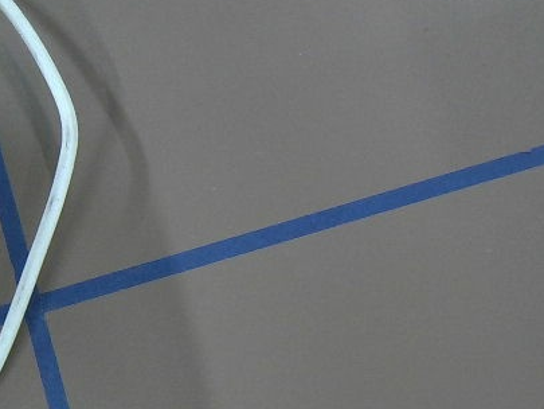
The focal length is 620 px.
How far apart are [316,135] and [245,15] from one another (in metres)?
0.074

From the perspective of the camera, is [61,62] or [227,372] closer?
[227,372]

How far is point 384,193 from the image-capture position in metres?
0.321

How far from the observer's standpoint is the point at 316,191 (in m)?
0.324

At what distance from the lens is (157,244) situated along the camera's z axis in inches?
12.82

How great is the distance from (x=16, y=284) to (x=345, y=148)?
18.3cm

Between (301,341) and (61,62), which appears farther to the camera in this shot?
(61,62)

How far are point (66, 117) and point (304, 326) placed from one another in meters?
0.153

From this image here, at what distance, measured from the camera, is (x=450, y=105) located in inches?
12.79

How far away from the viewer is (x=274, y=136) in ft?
1.080

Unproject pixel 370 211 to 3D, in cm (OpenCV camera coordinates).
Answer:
(5.1, 0.4, 32.0)

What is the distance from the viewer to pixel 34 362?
32.1cm

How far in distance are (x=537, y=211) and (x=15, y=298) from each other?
264 millimetres

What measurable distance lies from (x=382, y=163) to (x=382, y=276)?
59 mm

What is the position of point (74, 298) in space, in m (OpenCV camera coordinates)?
(-0.100, 0.048, 0.325)

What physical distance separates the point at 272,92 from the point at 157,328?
0.136 m

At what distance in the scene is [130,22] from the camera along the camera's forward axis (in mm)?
343

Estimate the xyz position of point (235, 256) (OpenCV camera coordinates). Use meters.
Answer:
(-0.019, 0.027, 0.322)

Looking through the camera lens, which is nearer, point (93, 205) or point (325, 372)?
point (325, 372)

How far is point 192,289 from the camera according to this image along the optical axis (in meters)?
0.321

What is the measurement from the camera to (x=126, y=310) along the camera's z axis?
32.2 cm
